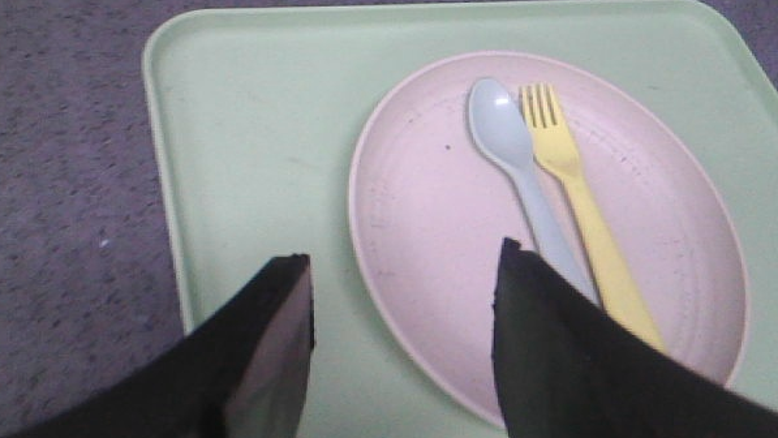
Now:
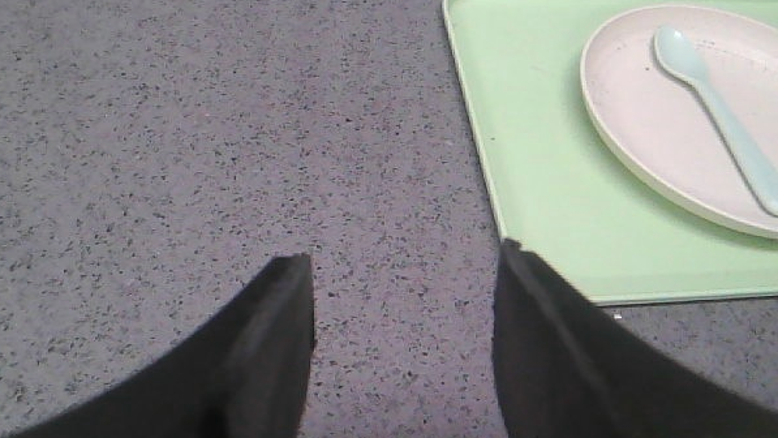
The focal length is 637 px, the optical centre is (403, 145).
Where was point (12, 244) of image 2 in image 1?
out of view
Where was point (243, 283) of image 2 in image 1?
out of view
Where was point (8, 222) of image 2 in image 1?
out of view
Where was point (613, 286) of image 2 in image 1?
out of view
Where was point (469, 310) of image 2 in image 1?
out of view
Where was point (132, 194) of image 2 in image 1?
out of view
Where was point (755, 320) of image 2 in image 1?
out of view
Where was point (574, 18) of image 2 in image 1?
[353, 62]
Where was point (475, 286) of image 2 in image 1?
out of view
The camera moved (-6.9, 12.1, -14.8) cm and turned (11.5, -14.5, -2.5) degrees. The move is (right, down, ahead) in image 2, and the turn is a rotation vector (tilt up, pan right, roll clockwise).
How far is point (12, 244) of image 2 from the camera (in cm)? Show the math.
Match in image 1: out of view, so can't triangulate
Estimated depth ≈ 31.1 cm
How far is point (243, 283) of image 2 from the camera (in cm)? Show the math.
Match in image 1: out of view, so can't triangulate
Estimated depth ≈ 31.3 cm
